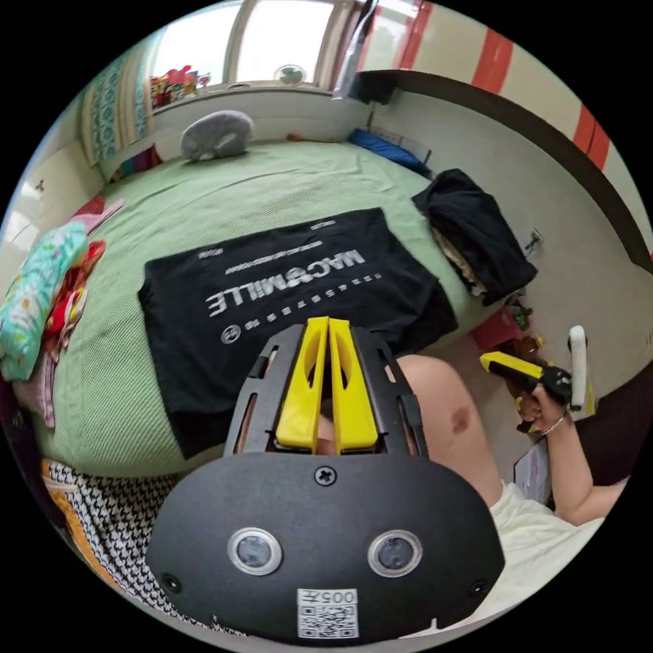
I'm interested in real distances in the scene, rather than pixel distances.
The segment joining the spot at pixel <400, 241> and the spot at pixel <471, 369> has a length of 1017 millimeters.
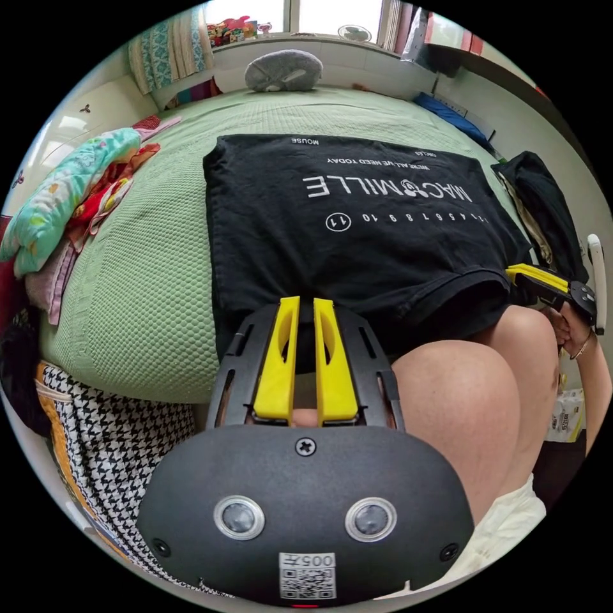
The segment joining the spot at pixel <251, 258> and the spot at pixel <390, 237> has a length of 164 millimeters.
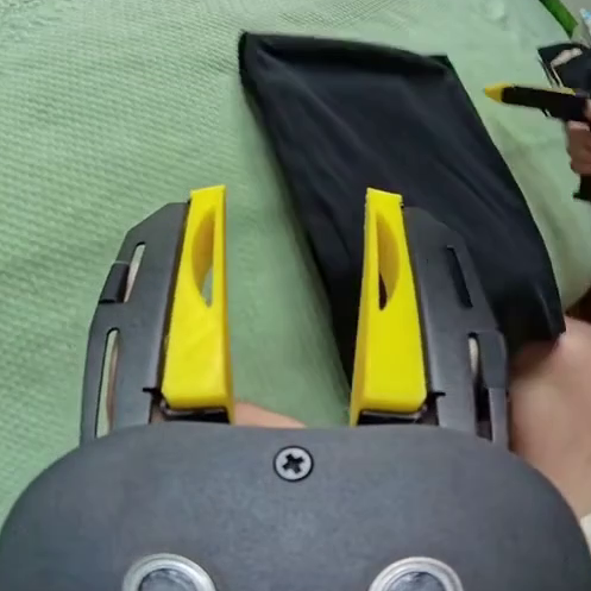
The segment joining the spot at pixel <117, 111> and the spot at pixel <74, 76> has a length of 57 millimeters.
